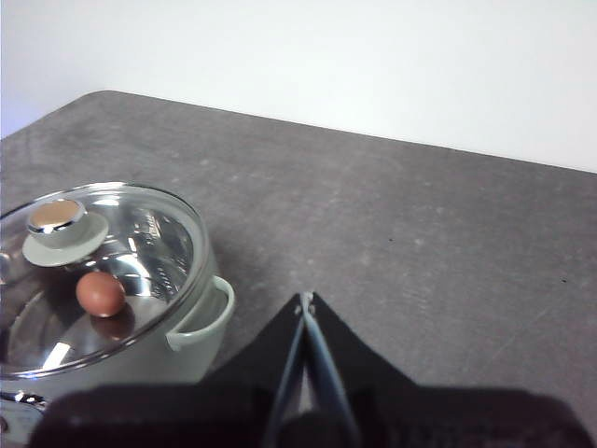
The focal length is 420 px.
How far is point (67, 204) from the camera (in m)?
0.365
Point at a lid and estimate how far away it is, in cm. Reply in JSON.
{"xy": [140, 233], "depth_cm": 49.0}
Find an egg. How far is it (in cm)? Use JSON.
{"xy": [100, 293], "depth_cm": 42.2}
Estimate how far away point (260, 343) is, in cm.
9.4
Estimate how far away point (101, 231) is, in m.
0.376
